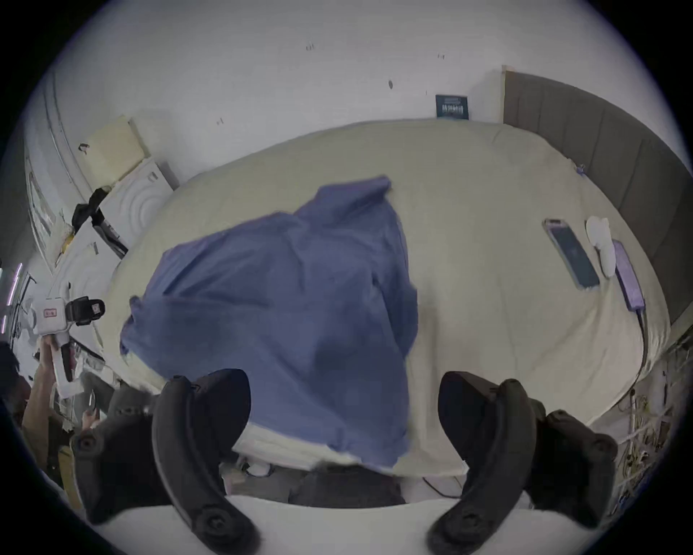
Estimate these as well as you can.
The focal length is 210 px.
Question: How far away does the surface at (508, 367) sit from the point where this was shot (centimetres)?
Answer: 16.6 centimetres

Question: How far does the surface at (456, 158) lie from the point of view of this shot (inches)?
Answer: 16.1 inches

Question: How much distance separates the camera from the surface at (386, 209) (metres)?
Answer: 0.330 metres

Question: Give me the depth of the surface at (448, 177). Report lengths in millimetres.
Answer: 362 millimetres

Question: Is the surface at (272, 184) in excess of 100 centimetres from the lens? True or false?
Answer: False

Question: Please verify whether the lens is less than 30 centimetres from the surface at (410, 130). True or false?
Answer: False

